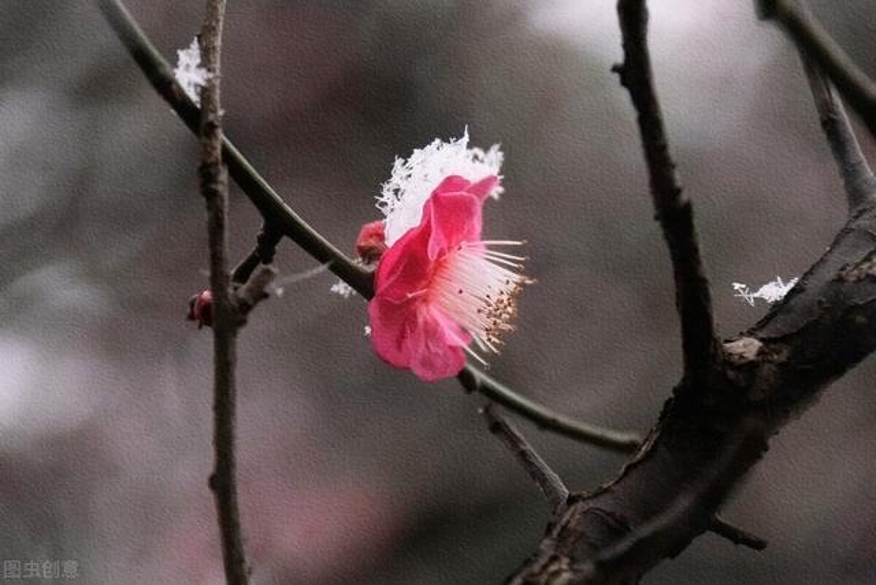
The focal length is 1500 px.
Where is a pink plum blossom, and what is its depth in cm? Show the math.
Pixel: (445, 285)
Opposite edges: (418, 376), (478, 181)
Apparent span = √((478 − 418)² + (376 − 181)²) = 204 px
True span ≈ 2.5 cm
Depth = focal length × true span / apparent span = 1500 × 2.5 / 204 = 18.4 cm
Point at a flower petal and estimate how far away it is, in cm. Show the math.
Pixel: (416, 337)
Opposite edges: (368, 310), (463, 365)
Apparent span = √((463 − 368)² + (365 − 310)²) = 110 px
True span ≈ 1.3 cm
Depth = focal length × true span / apparent span = 1500 × 1.3 / 110 = 17.7 cm
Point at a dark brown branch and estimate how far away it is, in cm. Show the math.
Pixel: (529, 459)
Opposite edges: (485, 407), (564, 508)
Apparent span = √((564 − 485)² + (508 − 407)²) = 128 px
True span ≈ 1.4 cm
Depth = focal length × true span / apparent span = 1500 × 1.4 / 128 = 16.4 cm
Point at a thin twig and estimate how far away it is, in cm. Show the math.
Pixel: (548, 415)
Opposite edges: (457, 377), (634, 450)
Apparent span = √((634 − 457)² + (450 − 377)²) = 191 px
True span ≈ 2.3 cm
Depth = focal length × true span / apparent span = 1500 × 2.3 / 191 = 18.1 cm
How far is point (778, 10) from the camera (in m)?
0.13
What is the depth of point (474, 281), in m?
0.19
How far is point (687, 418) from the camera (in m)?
0.15
